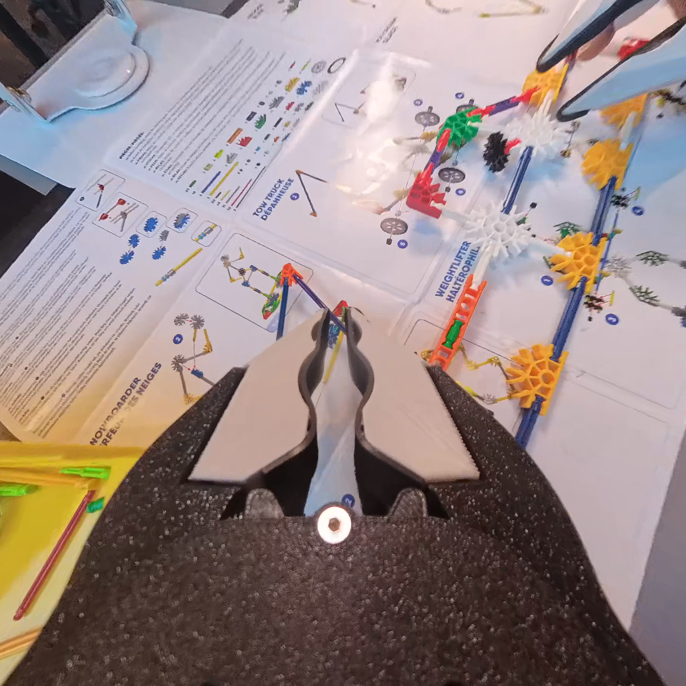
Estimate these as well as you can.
> What's the depth to the blue rod at x=283, y=308? Answer in cm. Round it. Leave out the unit.
18
> Say the depth of the small orange connector at x=288, y=273. Answer in cm. Round it. Leave out the unit.
19
> Estimate the camera's range to the large printed instruction sheet at x=352, y=259. Answer in cm. Round it. Leave out the unit.
19
> I'd like the distance from the camera to point x=194, y=454. Answer in cm. Round it. Leave out the unit.
7
> Depth estimate for the thin purple rod at x=308, y=292, please. Answer in cm. Round it. Leave out the unit.
18
